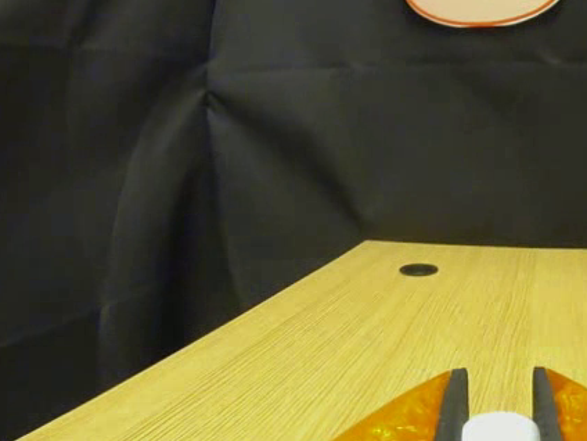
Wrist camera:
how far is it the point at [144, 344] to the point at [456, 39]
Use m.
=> 0.706 m.
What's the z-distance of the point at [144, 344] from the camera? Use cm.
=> 64.2 cm.
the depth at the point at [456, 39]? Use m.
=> 0.586 m.
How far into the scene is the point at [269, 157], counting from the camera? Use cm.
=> 75.1 cm.
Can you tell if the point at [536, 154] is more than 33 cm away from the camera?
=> Yep.
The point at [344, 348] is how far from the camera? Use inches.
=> 16.0 in.
